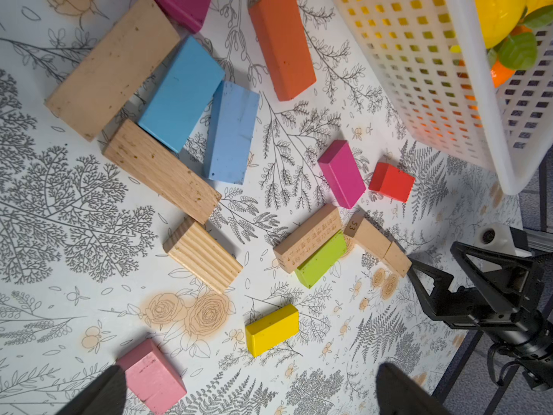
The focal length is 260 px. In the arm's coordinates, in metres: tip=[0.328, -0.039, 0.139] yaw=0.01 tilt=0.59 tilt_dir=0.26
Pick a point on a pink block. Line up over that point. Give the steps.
Pink block: at (152, 378)
Where the gripper would land: (159, 254)
Gap right in the picture ≈ -0.018 m
Gap up in the picture ≈ -0.089 m
Picture right, in the arm's axes = (cos(yaw), sin(yaw)) = (cos(0.01), sin(0.01)) = (1.000, 0.010)
Picture up, in the arm's axes = (-sin(yaw), cos(yaw)) = (-0.010, 1.000)
Move = gap right · picture right + gap up · picture up = -0.018 · (1.000, 0.010) + (-0.089) · (-0.010, 1.000) = (-0.017, -0.089) m
Target = tip + move = (0.328, -0.039) + (-0.017, -0.089) = (0.311, -0.128) m
Distance to move = √((-0.017)² + (-0.089)²) = 0.091 m
Lined up before the move (within 0.02 m)? 0.091 ≥ 0.02, so no
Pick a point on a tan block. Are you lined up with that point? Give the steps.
Tan block: at (321, 226)
Where the gripper would land: (159, 254)
Gap right in the picture ≈ 0.149 m
Gap up in the picture ≈ 0.000 m
Picture right, in the arm's axes = (cos(yaw), sin(yaw)) = (cos(0.01), sin(0.01)) = (1.000, 0.010)
Picture up, in the arm's axes = (-sin(yaw), cos(yaw)) = (-0.010, 1.000)
Move = gap right · picture right + gap up · picture up = 0.149 · (1.000, 0.010) + 0.000 · (-0.010, 1.000) = (0.149, 0.001) m
Target = tip + move = (0.328, -0.039) + (0.149, 0.001) = (0.477, -0.038) m
Distance to move = √(0.149² + 0.001²) = 0.149 m
Lined up (within 0.02 m)? 0.149 ≥ 0.02, so no
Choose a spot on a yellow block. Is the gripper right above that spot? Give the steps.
Yellow block: at (278, 327)
Where the gripper would land: (159, 254)
Gap right in the picture ≈ 0.103 m
Gap up in the picture ≈ -0.093 m
Picture right, in the arm's axes = (cos(yaw), sin(yaw)) = (cos(0.01), sin(0.01)) = (1.000, 0.010)
Picture up, in the arm's axes = (-sin(yaw), cos(yaw)) = (-0.010, 1.000)
Move = gap right · picture right + gap up · picture up = 0.103 · (1.000, 0.010) + (-0.093) · (-0.010, 1.000) = (0.104, -0.092) m
Target = tip + move = (0.328, -0.039) + (0.104, -0.092) = (0.432, -0.131) m
Distance to move = √(0.104² + (-0.092)²) = 0.139 m
Lined up (within 0.02 m)? 0.139 ≥ 0.02, so no
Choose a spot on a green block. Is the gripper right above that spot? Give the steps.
Green block: at (324, 258)
Where the gripper would land: (159, 254)
Gap right in the picture ≈ 0.157 m
Gap up in the picture ≈ -0.035 m
Picture right, in the arm's axes = (cos(yaw), sin(yaw)) = (cos(0.01), sin(0.01)) = (1.000, 0.010)
Picture up, in the arm's axes = (-sin(yaw), cos(yaw)) = (-0.010, 1.000)
Move = gap right · picture right + gap up · picture up = 0.157 · (1.000, 0.010) + (-0.035) · (-0.010, 1.000) = (0.157, -0.033) m
Target = tip + move = (0.328, -0.039) + (0.157, -0.033) = (0.485, -0.072) m
Distance to move = √(0.157² + (-0.033)²) = 0.160 m
Lined up (within 0.02 m)? 0.160 ≥ 0.02, so no
